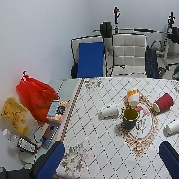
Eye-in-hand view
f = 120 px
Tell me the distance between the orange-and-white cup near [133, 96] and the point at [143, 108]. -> 9.9 centimeters
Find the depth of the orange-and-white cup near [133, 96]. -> 60.7 centimeters
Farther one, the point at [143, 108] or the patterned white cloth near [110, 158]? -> the point at [143, 108]
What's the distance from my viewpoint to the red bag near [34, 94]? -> 65.4 centimeters
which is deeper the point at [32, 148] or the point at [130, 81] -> the point at [130, 81]
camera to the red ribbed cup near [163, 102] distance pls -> 53.2 centimeters
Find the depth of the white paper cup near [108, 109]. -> 59.3 centimeters
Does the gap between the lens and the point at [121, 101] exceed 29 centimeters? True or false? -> true
